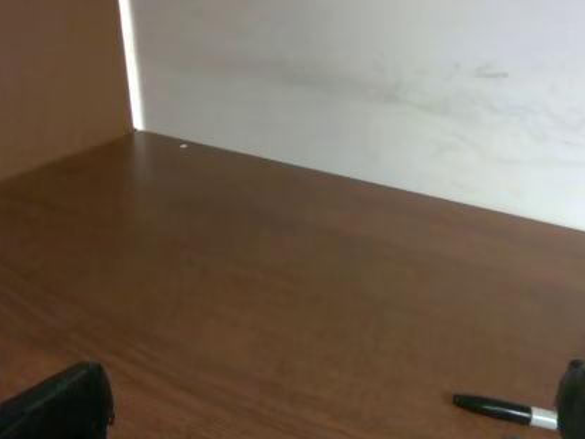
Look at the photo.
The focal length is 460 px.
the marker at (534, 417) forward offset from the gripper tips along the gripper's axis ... 0.147m
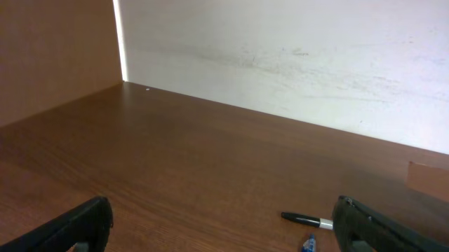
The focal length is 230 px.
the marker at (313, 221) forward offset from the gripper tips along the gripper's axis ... 0.149m
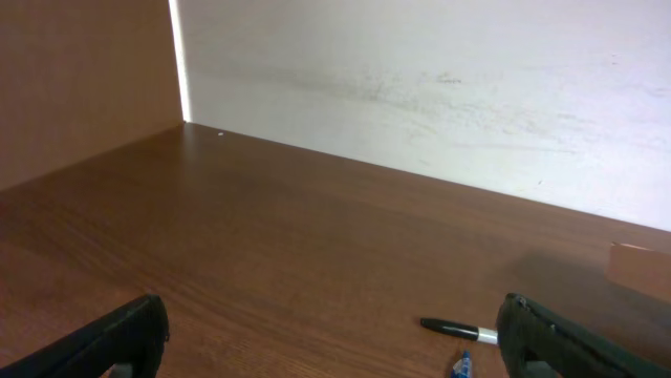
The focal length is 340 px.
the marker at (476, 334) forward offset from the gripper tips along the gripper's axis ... 0.147m
